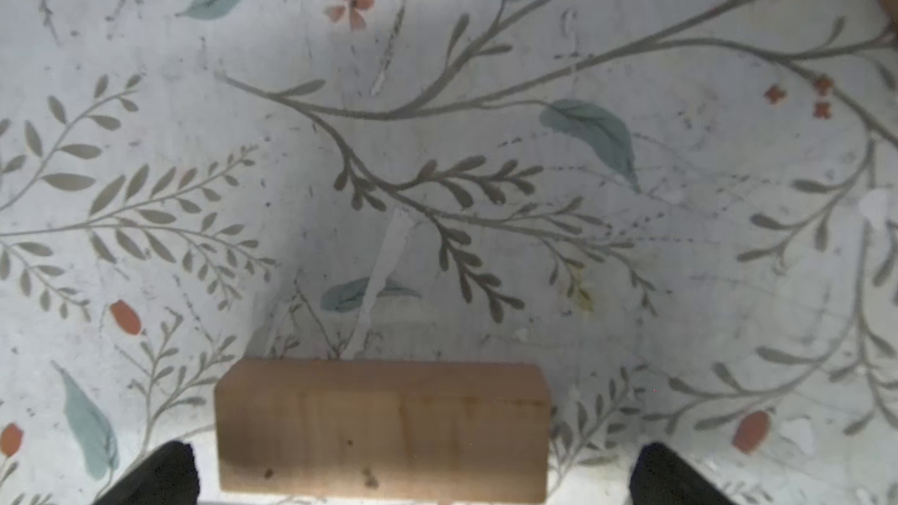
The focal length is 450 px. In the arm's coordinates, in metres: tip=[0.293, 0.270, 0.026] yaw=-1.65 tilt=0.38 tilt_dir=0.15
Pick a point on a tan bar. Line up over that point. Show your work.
Tan bar: pixel (384, 430)
Where the gripper would land: (414, 449)
Offset right in the picture ≈ -0.007 m
Offset up in the picture ≈ 0.003 m
Picture right, in the arm's axes = (cos(yaw), sin(yaw)) = (cos(-1.65), sin(-1.65)) = (-0.079, -0.997)
Picture up, in the arm's axes = (-sin(yaw), cos(yaw)) = (0.997, -0.079)
Move = offset right × picture right + offset up × picture up = -0.007 × (-0.079, -0.997) + 0.003 × (0.997, -0.079) = (0.004, 0.007) m
Goal = tip + move = (0.293, 0.270) + (0.004, 0.007) = (0.297, 0.277) m
Distance to move = √(0.004² + 0.007²) = 0.008 m
Lined up to begin with (within 0.02 m)? 0.008 < 0.02, so yes
